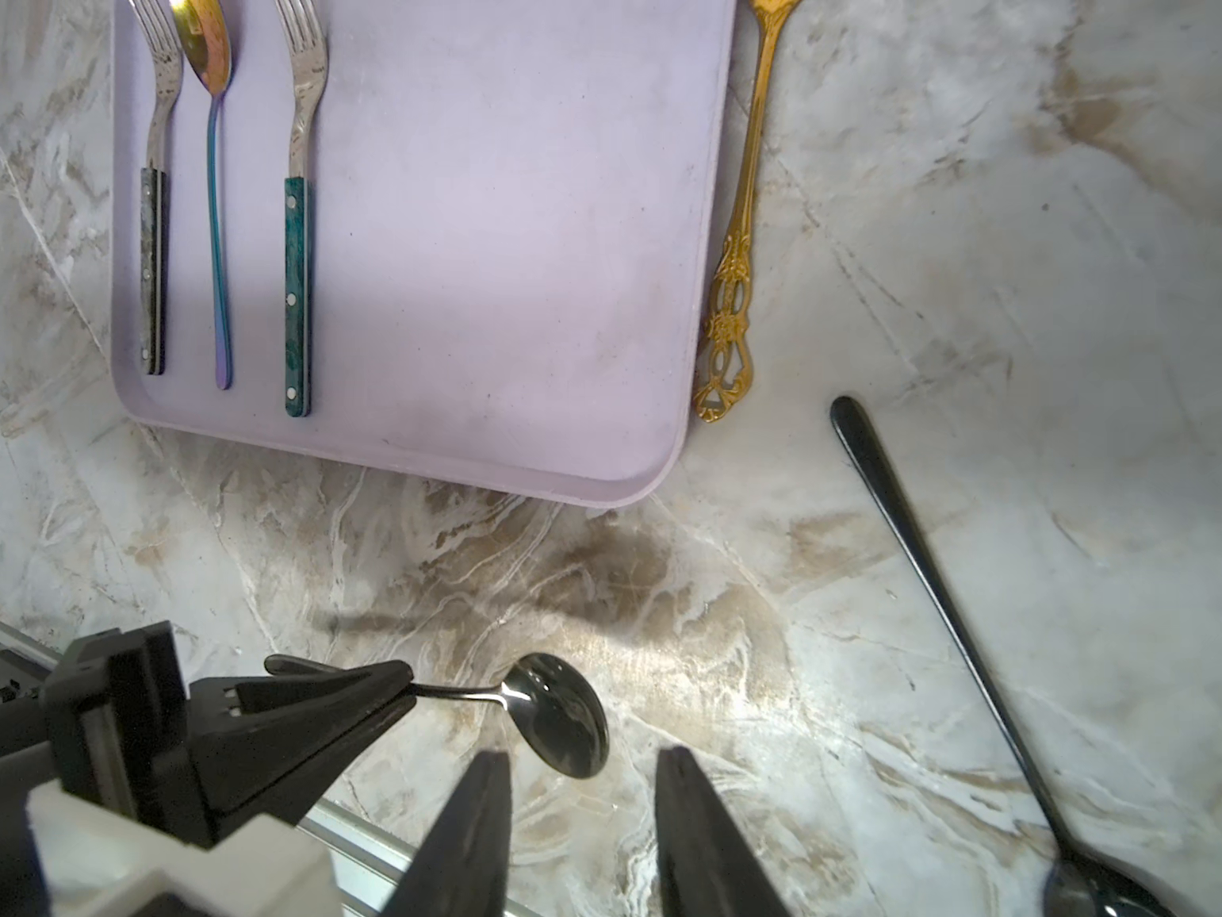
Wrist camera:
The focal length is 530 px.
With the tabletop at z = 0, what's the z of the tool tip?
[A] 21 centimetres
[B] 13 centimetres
[B] 13 centimetres
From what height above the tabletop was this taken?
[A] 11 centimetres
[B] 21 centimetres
[B] 21 centimetres
